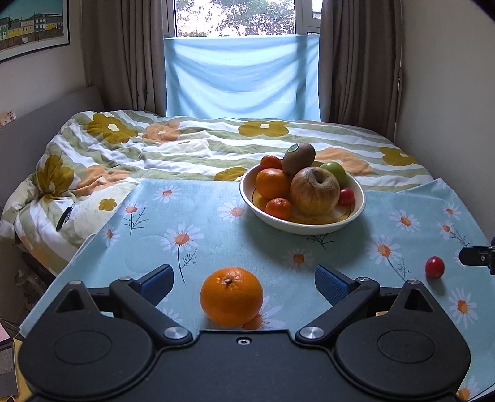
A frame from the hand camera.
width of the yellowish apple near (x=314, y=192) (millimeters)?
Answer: Around 71 mm across.
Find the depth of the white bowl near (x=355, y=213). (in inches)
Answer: Estimated at 11.3 in.
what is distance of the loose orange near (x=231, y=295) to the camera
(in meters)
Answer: Approximately 0.192 m.
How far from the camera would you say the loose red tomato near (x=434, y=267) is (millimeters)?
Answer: 218 mm.
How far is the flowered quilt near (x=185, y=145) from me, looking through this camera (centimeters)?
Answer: The camera is 102.3 cm from the flowered quilt near (x=185, y=145).
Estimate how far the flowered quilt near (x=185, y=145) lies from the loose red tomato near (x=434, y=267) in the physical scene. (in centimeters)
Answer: Just about 103.6 cm.
